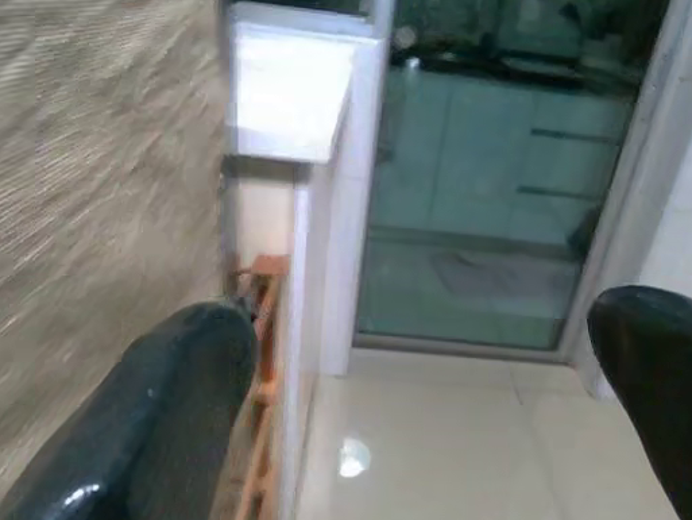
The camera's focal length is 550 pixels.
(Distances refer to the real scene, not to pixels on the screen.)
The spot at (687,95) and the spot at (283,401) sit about 88.9 centimeters from each other.
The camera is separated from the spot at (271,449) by 73.4 centimeters.
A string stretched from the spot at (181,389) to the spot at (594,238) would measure 125.5 centimeters.
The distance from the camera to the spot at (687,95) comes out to 96.2 centimeters.
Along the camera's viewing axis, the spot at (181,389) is 7.2 centimeters out.
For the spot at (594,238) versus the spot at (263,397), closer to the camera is the spot at (263,397).
